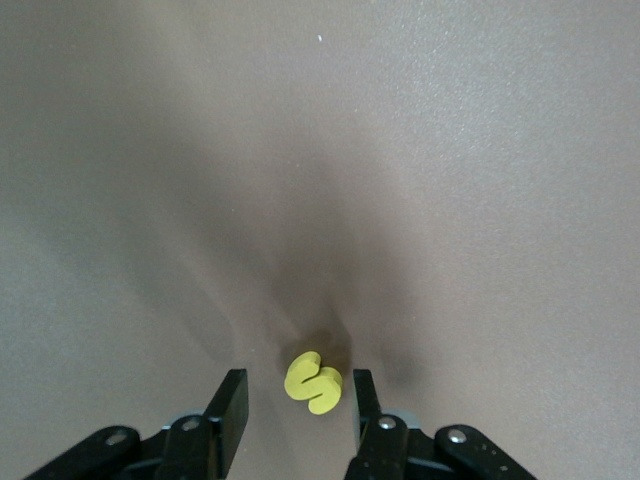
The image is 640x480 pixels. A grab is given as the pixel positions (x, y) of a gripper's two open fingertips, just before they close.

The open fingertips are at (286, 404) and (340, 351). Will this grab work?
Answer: Yes

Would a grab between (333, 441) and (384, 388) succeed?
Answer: No

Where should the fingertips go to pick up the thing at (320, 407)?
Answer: [[285, 410], [345, 347]]

